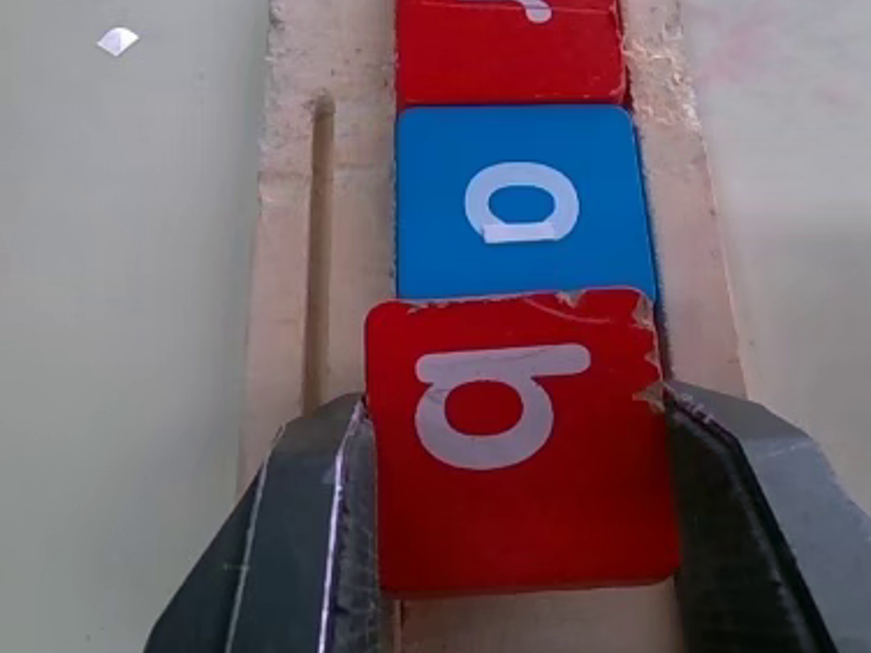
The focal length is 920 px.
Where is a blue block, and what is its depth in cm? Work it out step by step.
Location: (506, 167)
Endpoints: (396, 203), (644, 200)
Apparent size = √((644 - 396)² + (203 - 200)²) = 248 px
Real size ≈ 3.2 cm
Depth = focal length × real size / apparent size = 920 × 3.2 / 248 = 11.9 cm
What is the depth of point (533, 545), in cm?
9.0
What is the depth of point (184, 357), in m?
0.119
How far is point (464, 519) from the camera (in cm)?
9.2
